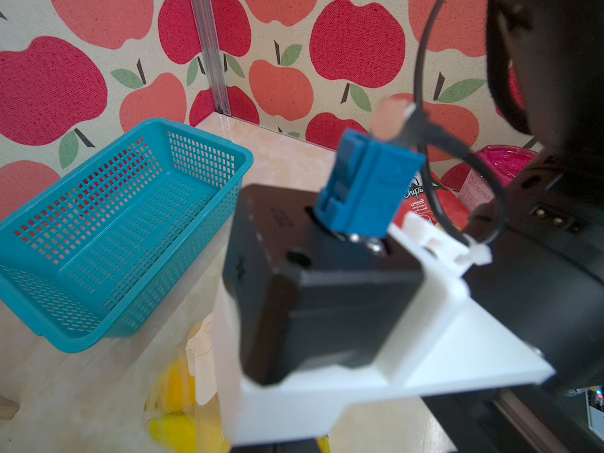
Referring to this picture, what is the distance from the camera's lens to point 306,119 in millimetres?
656

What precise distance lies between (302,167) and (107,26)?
446mm

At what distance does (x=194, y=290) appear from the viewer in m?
0.39

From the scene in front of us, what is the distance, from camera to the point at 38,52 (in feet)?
1.16

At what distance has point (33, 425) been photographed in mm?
282

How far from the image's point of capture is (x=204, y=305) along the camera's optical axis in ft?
1.25

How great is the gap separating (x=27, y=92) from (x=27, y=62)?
0.138 ft

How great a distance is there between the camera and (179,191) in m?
0.51

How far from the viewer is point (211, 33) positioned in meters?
0.60

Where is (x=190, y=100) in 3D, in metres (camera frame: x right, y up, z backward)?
(-0.301, 0.318, -0.648)

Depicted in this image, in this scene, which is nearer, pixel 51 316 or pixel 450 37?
pixel 51 316

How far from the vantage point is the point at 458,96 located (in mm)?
483

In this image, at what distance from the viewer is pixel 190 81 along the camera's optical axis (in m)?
0.63

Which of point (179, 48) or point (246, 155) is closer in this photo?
point (246, 155)

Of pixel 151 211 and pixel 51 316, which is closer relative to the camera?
pixel 51 316

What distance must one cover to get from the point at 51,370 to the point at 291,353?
0.47m

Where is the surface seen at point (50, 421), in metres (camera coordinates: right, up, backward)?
(-0.313, -0.227, -0.286)

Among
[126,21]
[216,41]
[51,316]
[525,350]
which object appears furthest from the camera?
[216,41]

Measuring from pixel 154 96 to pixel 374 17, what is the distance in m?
0.48

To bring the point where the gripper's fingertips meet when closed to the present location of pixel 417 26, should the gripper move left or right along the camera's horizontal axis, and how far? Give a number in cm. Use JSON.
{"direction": "right", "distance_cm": 19.9}

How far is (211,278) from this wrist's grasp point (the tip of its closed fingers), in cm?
34.4

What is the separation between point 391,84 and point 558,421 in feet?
1.80

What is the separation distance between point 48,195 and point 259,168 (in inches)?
14.68

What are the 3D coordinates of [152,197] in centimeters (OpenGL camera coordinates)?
(-31.3, 5.7, -49.5)

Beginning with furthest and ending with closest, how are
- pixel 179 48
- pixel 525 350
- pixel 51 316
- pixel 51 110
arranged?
pixel 179 48, pixel 51 110, pixel 51 316, pixel 525 350

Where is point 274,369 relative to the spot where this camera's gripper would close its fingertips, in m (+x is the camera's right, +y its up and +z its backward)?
(0.005, 0.024, 0.049)

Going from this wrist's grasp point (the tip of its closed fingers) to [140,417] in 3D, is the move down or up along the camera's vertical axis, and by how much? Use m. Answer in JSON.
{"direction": "down", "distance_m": 0.172}
